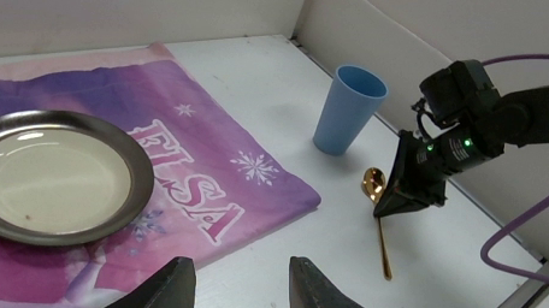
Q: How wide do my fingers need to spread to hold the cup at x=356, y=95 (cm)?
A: Around 7.0cm, I'd say.
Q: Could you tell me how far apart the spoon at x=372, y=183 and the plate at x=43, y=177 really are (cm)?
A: roughly 47.5cm
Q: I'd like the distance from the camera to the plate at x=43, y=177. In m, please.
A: About 0.555m from the camera.
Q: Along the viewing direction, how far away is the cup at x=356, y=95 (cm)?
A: I'd say 69.0cm.
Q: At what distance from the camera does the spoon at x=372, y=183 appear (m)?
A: The spoon at x=372, y=183 sits about 0.745m away.
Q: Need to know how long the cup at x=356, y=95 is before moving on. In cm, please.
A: Maybe 14.0cm.
